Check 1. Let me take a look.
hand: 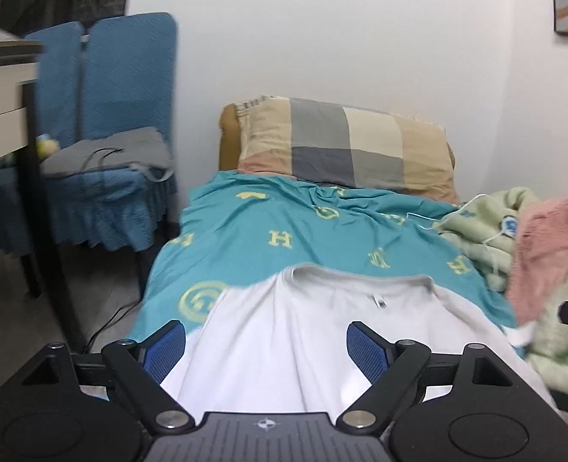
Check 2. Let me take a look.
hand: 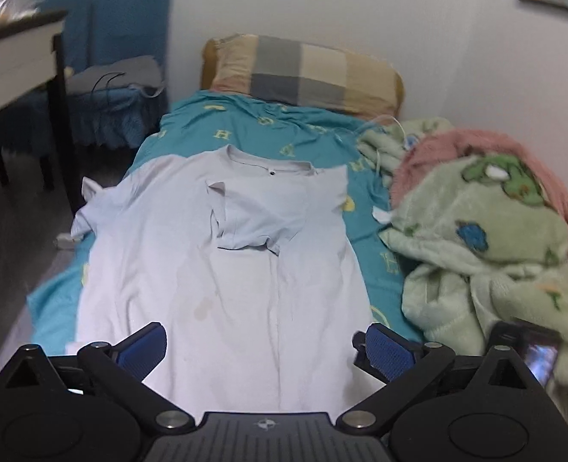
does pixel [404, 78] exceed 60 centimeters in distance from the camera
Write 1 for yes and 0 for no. 1
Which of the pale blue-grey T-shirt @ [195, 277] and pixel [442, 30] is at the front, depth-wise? the pale blue-grey T-shirt @ [195, 277]
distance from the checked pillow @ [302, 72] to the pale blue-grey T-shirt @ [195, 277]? roughly 93.3 centimeters
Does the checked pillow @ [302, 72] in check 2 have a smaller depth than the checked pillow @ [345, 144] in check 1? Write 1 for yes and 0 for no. 0
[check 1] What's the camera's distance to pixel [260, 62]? roughly 104.6 centimeters
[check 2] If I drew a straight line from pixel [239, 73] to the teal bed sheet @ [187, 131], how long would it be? roughly 41.2 centimeters
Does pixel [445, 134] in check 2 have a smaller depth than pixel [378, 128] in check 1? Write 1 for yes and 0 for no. 1
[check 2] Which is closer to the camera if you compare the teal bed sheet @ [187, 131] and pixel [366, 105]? the teal bed sheet @ [187, 131]
